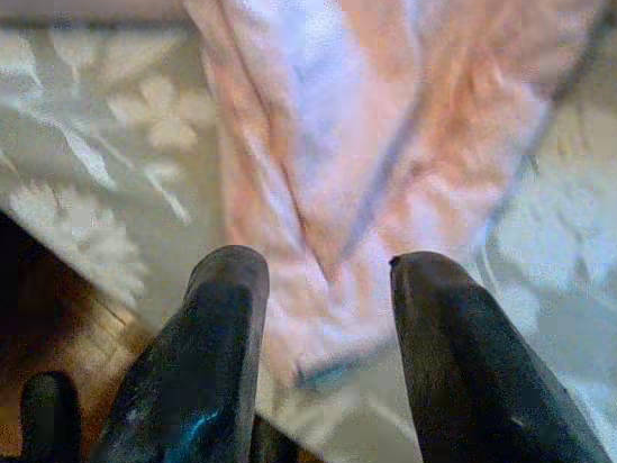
(1) depth from camera for the surface at (417, 150)
Use cm.
Solution: 24.7
(2) the camera and the surface at (350, 418) more than 30 centimeters apart?
Solution: no
(3) Distance, the surface at (171, 117) to the surface at (583, 343) (cm)?
Solution: 26.4
(4) What's the as-the-crow-flies distance from the surface at (406, 353) to the surface at (417, 150) (cm)?
Solution: 17.2
